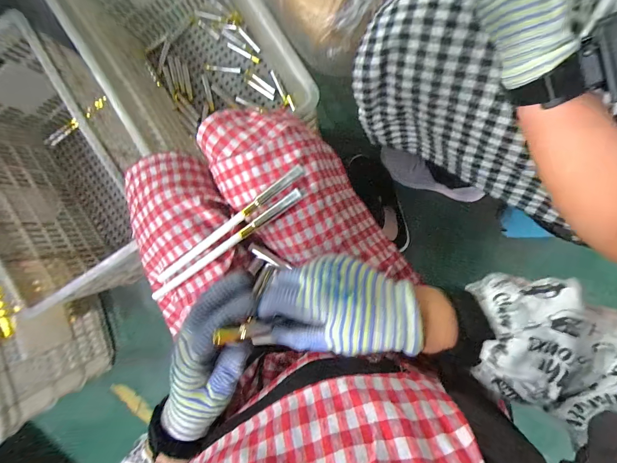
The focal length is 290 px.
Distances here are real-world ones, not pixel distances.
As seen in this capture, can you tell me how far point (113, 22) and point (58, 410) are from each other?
0.882 metres

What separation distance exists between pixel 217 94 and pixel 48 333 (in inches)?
26.61

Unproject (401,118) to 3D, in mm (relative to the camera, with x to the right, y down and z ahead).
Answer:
(131, -160, 415)

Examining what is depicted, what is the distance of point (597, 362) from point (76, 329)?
0.967 meters

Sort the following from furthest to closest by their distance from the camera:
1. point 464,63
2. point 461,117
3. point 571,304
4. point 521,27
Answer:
point 461,117, point 464,63, point 521,27, point 571,304

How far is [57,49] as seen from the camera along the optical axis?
0.562 metres

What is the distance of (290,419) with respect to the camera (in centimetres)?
22.7

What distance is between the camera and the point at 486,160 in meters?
0.385

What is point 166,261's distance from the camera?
0.374 m

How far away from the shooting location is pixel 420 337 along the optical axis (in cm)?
23.3

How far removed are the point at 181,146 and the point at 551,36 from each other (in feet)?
2.142

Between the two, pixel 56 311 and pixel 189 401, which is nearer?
pixel 189 401

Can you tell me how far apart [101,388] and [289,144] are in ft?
2.679

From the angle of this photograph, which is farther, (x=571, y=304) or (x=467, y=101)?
(x=467, y=101)

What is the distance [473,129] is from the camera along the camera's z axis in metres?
0.357

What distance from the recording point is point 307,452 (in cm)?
20.9

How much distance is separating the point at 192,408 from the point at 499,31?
0.437 metres

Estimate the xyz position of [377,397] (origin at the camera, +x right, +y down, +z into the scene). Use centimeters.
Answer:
(5.1, 12.3, 21.8)

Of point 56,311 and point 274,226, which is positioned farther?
point 56,311

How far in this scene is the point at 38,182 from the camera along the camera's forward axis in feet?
2.442

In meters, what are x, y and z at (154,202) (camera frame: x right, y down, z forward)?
(-0.193, -0.036, 0.369)

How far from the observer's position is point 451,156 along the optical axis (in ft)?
1.370

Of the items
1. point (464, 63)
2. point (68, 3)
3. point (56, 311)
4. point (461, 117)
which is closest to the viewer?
point (464, 63)
